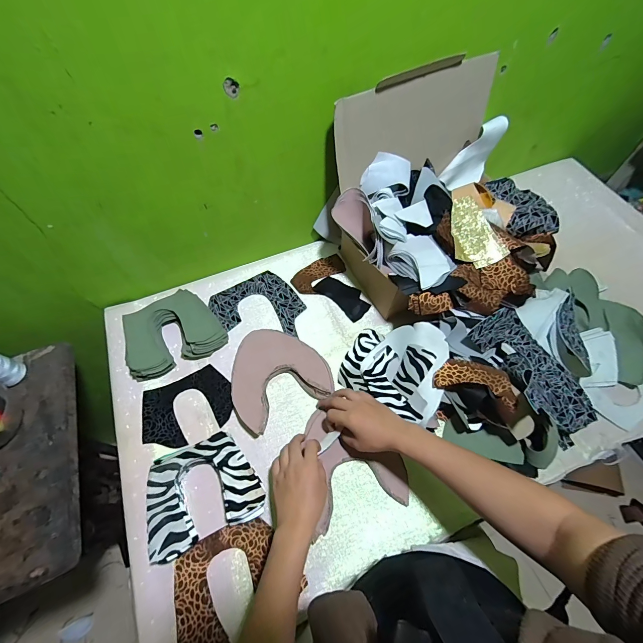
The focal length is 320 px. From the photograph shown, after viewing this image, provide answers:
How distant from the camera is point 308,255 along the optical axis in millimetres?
703

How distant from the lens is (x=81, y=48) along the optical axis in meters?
0.346

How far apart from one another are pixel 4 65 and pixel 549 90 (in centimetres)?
90.9

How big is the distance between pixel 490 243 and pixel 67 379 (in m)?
0.782

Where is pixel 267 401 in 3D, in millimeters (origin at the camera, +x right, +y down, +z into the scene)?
(-93, 138, 551)

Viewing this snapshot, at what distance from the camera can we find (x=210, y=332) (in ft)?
1.942

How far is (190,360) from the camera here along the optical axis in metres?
0.598

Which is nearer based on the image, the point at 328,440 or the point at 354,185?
the point at 328,440

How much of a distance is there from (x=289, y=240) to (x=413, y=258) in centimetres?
28.0

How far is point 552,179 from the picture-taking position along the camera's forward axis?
812mm

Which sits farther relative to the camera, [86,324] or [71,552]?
[86,324]

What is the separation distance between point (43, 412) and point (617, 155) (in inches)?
58.67

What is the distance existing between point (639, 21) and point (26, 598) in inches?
82.43

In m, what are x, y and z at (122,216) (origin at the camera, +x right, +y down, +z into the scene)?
(-0.318, -0.167, 0.510)

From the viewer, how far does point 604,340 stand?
1.878ft

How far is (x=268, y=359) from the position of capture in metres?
0.579

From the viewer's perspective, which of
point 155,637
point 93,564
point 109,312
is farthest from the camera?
point 93,564

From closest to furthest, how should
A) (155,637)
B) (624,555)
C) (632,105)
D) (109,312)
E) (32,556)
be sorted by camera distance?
(624,555)
(155,637)
(32,556)
(109,312)
(632,105)

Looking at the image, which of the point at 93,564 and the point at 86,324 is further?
the point at 93,564

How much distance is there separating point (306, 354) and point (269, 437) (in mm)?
156

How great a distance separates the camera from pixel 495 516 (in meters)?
0.346

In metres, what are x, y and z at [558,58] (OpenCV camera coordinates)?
(0.464, -0.514, 0.624)

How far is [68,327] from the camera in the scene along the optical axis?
0.689m
